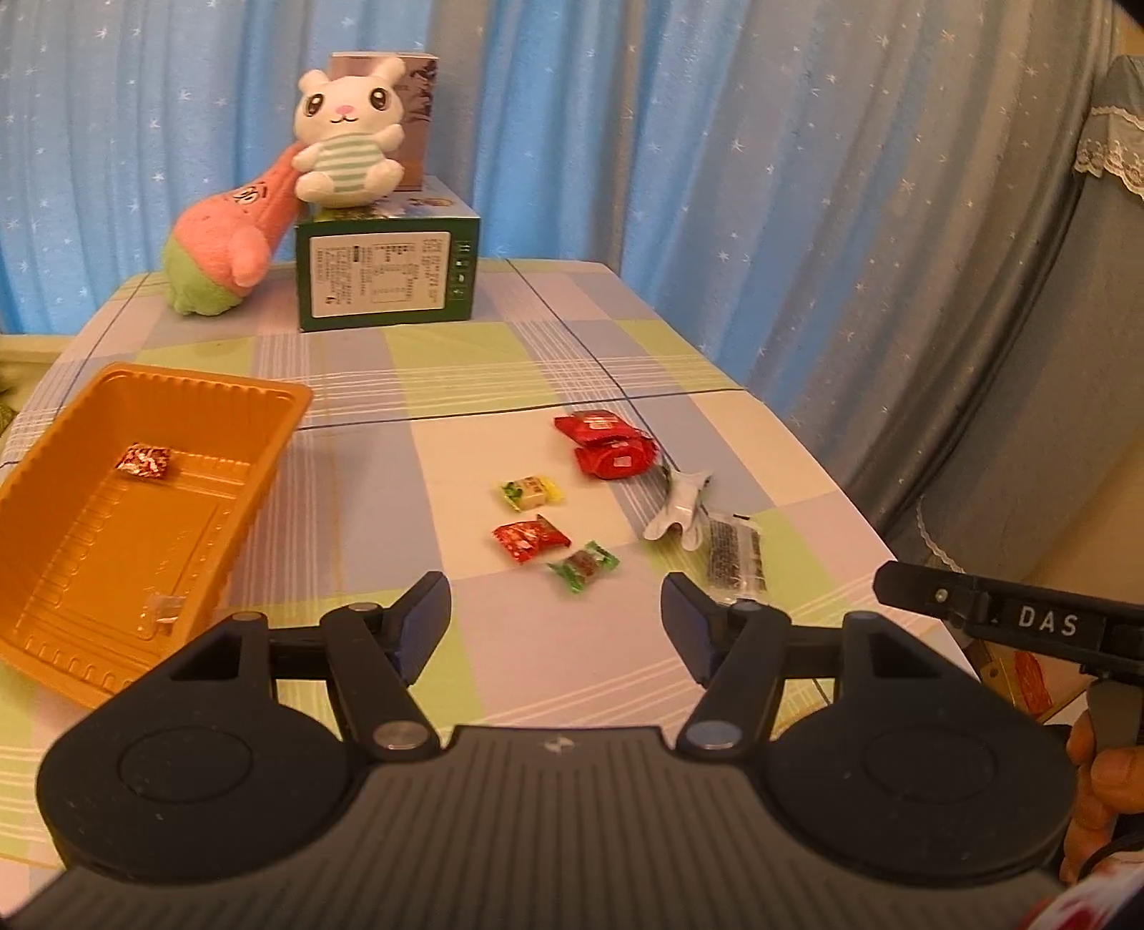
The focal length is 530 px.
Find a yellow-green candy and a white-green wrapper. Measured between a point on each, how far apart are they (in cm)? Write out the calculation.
Yellow-green candy: pixel (529, 493), depth ≈ 40.1 cm
White-green wrapper: pixel (680, 504), depth ≈ 40.4 cm
Gap across the image ≈ 11.7 cm
Depth gap = 40.4 − 40.1 = 0.3 cm
Total distance = √(gap across the image² + depth gap²) = √(11.7² + 0.3²) = 11.7 cm
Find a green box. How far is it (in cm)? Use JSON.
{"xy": [386, 275], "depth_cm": 54.2}
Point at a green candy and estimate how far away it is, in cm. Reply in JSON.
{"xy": [585, 564], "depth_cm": 35.4}
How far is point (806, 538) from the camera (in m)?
0.43
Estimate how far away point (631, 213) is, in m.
0.87
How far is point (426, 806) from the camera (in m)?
0.05
